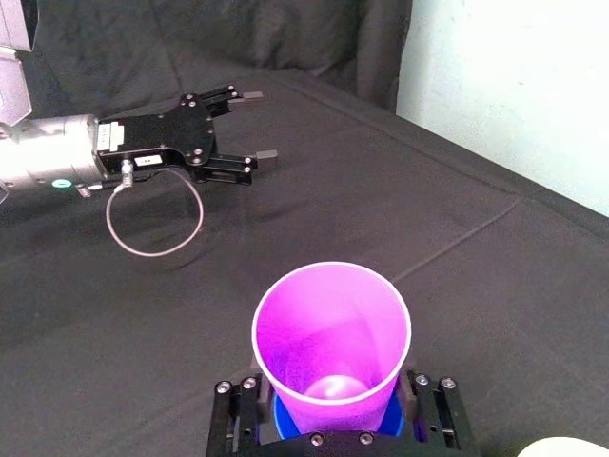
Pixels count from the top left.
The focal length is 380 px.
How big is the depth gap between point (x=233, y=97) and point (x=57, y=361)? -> 5 cm.
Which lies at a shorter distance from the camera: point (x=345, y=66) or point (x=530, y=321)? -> Point (x=530, y=321).
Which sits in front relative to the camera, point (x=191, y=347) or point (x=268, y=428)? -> Point (x=268, y=428).
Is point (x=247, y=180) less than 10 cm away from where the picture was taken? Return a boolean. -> False
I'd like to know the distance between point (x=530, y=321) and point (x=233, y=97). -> 33 cm.
